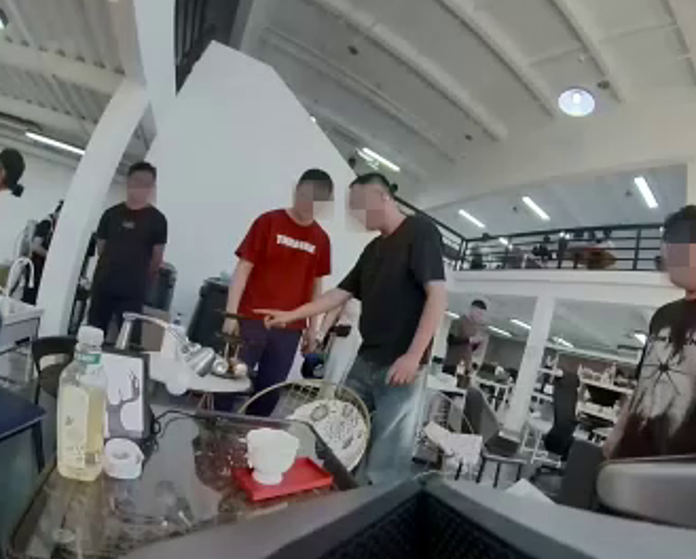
> If I'm looking through this camera, how far away is pixel 502,161?
It's about 5.78 metres away.
> Guess how far pixel 157,138 is from the lens.
Looks like 3.17 metres.
> Quick check: how far is pixel 182,217 from the tray at 295,479?
I'd say 3.24 metres.
